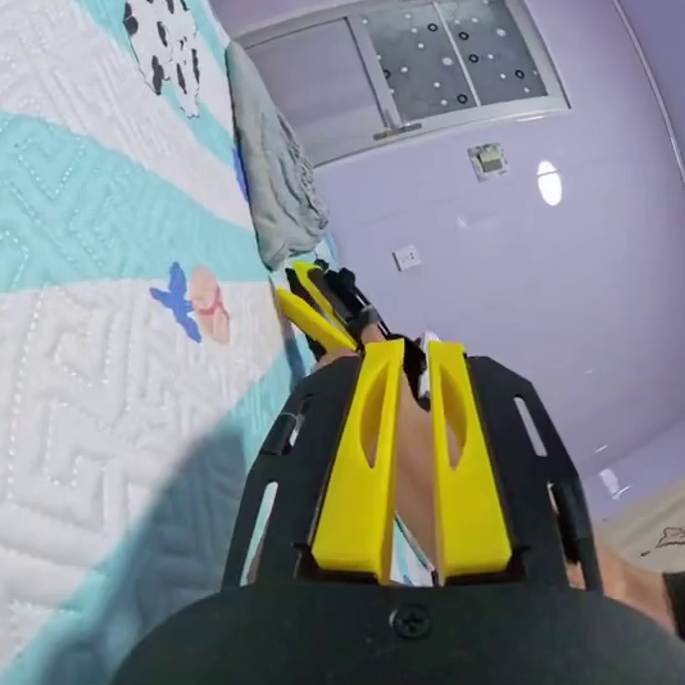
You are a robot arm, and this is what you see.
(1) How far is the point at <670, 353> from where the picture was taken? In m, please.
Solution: 1.924
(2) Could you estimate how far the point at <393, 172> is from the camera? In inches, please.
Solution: 74.1
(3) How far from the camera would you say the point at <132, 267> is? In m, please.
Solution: 0.176
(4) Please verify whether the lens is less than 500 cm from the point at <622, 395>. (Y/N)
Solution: Y.
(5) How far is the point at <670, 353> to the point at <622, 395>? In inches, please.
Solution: 21.5
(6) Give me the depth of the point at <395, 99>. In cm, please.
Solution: 181.6
